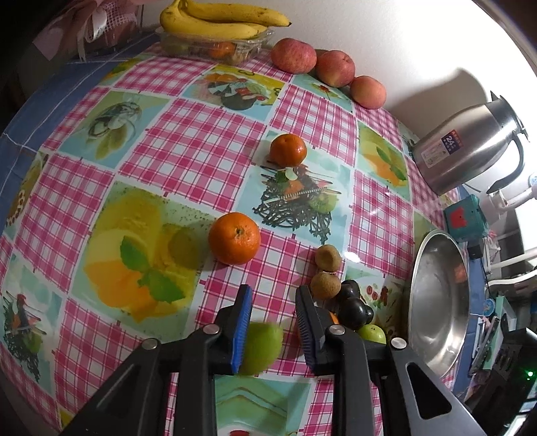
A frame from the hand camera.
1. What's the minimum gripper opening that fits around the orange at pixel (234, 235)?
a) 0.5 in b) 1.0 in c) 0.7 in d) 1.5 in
d)
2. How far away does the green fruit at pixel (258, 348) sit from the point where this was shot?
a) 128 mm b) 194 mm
a)
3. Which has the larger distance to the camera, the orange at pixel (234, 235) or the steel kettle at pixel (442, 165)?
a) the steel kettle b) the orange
a)
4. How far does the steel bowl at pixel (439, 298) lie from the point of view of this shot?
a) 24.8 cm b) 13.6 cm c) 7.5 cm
a)
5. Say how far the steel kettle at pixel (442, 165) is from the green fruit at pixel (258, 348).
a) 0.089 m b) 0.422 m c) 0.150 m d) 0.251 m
b)
